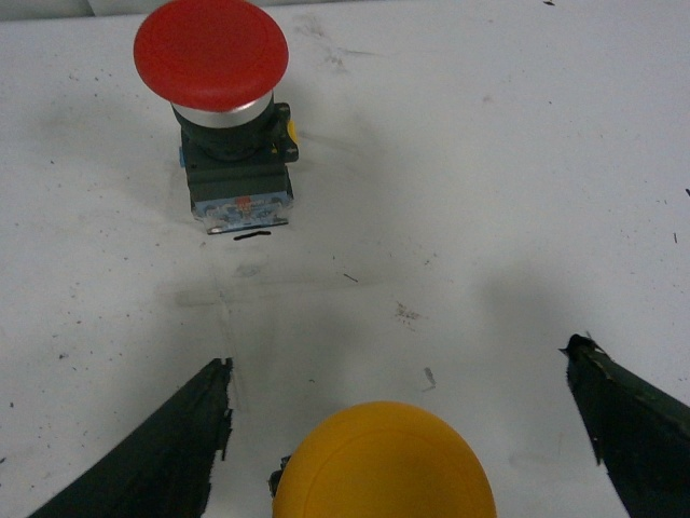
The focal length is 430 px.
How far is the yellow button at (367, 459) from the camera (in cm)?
7.7
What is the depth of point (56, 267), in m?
0.156
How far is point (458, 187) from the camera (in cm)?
18.9
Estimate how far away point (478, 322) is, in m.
0.165
